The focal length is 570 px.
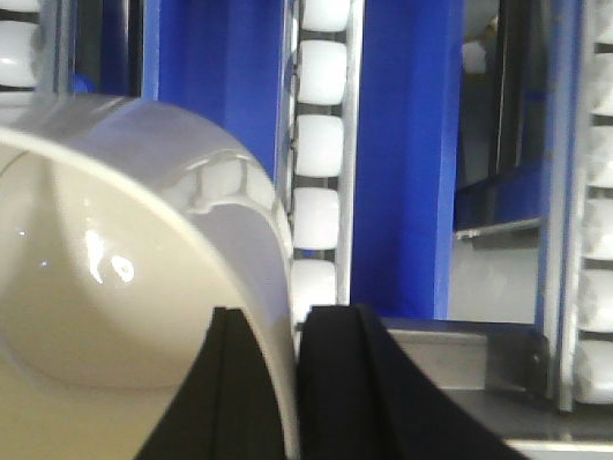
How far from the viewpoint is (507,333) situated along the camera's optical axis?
313mm

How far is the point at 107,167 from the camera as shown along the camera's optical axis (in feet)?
0.27

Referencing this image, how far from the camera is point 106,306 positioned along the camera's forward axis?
0.18 metres

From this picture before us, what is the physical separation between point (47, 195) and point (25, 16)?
146mm

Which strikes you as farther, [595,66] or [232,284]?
[595,66]

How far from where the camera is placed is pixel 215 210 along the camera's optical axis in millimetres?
99

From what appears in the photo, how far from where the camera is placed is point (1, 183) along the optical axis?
0.514ft

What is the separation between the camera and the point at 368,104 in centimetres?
71.6

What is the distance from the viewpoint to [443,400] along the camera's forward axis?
0.256ft

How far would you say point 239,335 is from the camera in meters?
0.10

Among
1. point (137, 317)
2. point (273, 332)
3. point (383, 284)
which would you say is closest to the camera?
point (273, 332)

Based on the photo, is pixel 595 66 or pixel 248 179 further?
pixel 595 66

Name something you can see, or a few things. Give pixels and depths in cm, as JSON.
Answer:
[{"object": "white bin", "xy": [72, 280], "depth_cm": 17.5}]

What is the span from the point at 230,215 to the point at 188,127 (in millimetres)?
31

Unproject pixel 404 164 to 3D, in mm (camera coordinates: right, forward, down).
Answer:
(130, 764, -87)

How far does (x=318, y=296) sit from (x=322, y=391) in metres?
0.18

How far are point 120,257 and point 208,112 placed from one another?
0.58m

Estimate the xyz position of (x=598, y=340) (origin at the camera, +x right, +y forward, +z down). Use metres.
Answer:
(0.139, 0.285, 0.052)
